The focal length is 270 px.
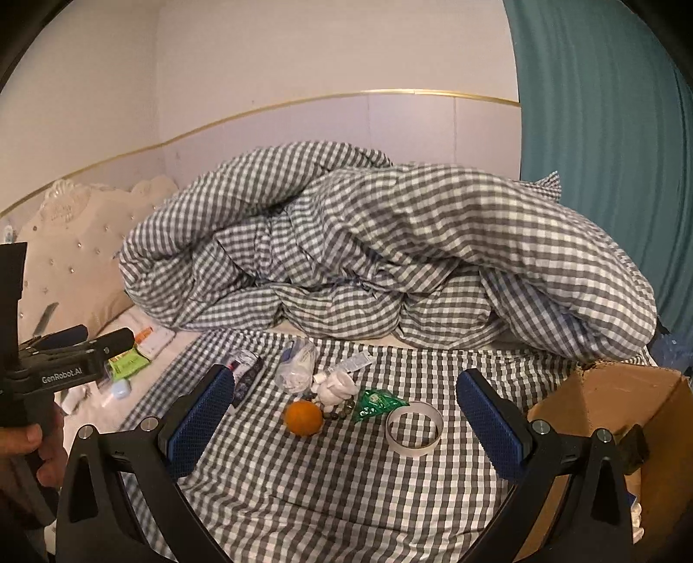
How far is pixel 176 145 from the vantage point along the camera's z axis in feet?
4.118

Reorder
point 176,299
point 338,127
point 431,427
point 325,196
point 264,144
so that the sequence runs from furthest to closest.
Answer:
point 264,144 > point 338,127 > point 176,299 > point 325,196 > point 431,427

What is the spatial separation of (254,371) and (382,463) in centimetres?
26.7

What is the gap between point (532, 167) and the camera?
3.266ft

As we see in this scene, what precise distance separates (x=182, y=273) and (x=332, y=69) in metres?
1.111

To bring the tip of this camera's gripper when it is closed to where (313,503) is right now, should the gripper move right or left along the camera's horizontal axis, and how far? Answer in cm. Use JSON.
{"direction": "left", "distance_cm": 4.4}

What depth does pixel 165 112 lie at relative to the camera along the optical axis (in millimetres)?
1132

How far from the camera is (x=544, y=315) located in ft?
1.010

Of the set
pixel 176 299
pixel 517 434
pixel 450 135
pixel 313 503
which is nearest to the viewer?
pixel 517 434

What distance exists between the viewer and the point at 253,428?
36.7 cm

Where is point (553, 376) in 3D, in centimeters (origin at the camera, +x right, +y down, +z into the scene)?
(37.1, 15.3, 35.6)

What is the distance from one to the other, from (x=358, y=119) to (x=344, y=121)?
7.0 centimetres

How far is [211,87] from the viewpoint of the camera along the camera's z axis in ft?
3.393

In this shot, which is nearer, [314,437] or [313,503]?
[313,503]

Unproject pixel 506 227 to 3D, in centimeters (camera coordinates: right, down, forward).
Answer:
(20.5, -8.1, 29.4)

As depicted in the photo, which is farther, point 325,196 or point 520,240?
point 325,196

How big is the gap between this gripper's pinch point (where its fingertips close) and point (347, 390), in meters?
0.283

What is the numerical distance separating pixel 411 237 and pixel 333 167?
0.827 ft

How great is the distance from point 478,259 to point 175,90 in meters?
1.862

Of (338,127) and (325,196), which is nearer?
(325,196)

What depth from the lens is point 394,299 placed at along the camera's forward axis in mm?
490

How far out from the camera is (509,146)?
0.946 m

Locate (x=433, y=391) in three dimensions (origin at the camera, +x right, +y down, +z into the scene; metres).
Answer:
(0.142, 0.165, 0.400)

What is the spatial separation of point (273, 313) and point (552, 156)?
4.767 feet

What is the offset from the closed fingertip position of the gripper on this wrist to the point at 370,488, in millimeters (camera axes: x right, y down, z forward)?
(30, 219, 148)

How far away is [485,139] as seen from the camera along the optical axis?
96.5 centimetres

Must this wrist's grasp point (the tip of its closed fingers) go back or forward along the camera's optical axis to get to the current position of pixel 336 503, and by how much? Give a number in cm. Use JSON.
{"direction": "forward", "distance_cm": 13.2}
